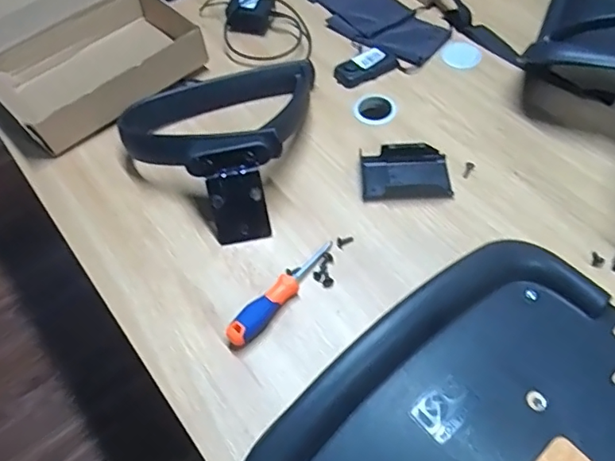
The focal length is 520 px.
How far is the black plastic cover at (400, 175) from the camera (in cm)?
74.9
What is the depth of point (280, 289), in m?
0.64
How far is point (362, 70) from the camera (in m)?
0.87
